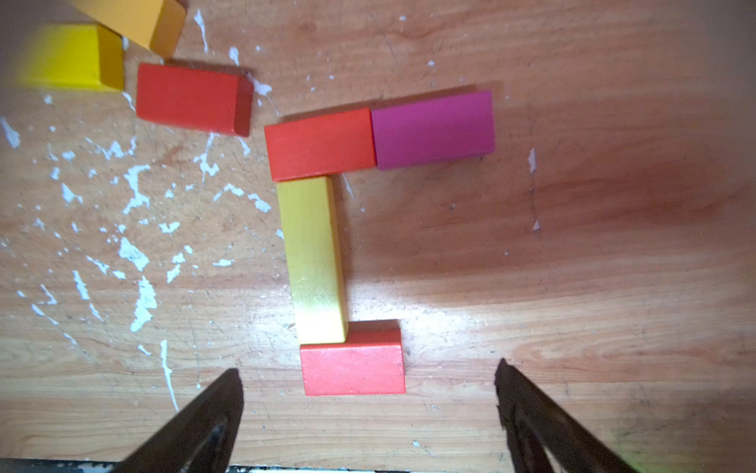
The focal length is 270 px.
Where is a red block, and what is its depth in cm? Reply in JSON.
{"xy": [353, 364], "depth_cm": 15.2}
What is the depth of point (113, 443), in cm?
19.7
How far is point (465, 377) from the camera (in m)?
0.163
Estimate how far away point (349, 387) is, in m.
0.154
